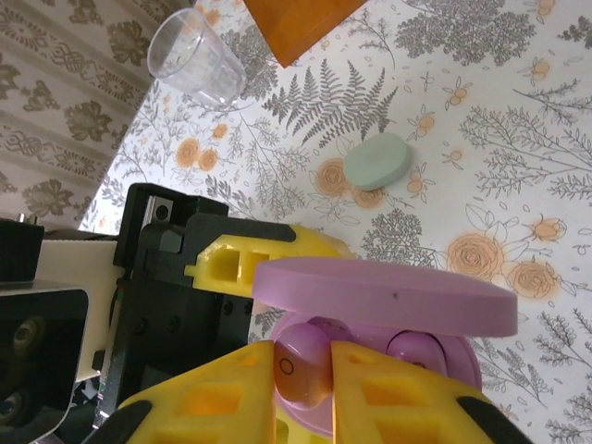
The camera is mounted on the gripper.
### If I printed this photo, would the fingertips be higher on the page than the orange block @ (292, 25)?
No.

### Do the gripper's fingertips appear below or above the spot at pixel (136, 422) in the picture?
Above.

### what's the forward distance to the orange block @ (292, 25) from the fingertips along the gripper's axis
Around 0.401 metres.

